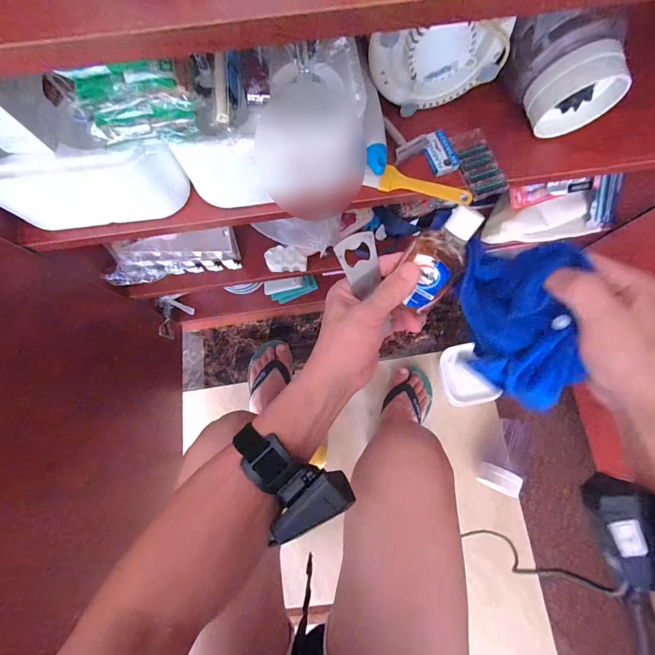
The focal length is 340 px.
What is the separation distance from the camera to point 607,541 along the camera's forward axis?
0.235 metres

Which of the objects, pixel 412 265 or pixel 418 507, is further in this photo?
pixel 418 507

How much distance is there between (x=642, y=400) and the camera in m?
0.229

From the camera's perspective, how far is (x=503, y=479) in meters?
0.721

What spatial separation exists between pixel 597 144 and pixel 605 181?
0.145 meters

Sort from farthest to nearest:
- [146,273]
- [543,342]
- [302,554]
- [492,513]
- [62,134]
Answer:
[492,513]
[302,554]
[146,273]
[62,134]
[543,342]

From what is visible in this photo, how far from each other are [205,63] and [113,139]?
100 mm

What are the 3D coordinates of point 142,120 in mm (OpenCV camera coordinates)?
(-151, -170, 275)

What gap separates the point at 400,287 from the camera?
0.285 meters

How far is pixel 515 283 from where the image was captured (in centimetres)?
26.6

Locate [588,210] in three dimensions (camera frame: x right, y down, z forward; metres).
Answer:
(0.454, -0.202, 0.582)

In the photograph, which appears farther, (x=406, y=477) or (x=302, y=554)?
(x=302, y=554)

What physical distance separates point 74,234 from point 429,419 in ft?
2.657

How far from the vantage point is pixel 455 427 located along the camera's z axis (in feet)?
2.778

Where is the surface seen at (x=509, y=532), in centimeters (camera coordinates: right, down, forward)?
(41.9, 47.2, 77.4)

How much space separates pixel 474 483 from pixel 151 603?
775 mm

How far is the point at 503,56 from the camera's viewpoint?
354 mm

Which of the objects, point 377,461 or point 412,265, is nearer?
point 412,265

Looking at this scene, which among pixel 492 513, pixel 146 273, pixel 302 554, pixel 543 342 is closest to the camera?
pixel 543 342

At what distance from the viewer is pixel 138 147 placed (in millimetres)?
290

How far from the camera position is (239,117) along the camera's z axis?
0.296 meters

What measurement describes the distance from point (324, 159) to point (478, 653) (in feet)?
3.501

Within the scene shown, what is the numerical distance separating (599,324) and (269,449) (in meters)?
0.257
